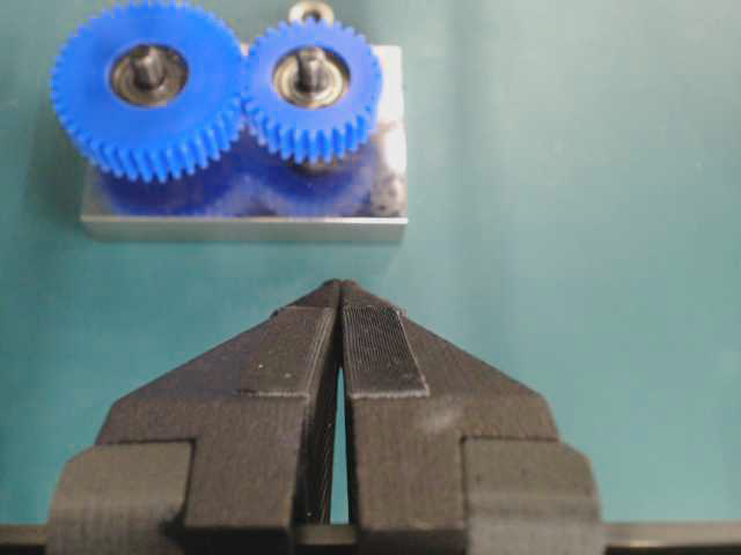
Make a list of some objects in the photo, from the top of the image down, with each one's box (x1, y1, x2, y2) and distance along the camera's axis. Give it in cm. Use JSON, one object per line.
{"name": "blue plastic gear", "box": [52, 1, 244, 183], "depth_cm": 30.0}
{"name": "blue plastic gear", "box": [244, 20, 383, 163], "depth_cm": 29.8}
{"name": "small metal ring", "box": [110, 44, 189, 108], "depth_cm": 30.9}
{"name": "silver metal block", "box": [81, 45, 408, 242], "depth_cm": 34.0}
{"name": "small metal ring", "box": [273, 52, 350, 109], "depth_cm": 30.9}

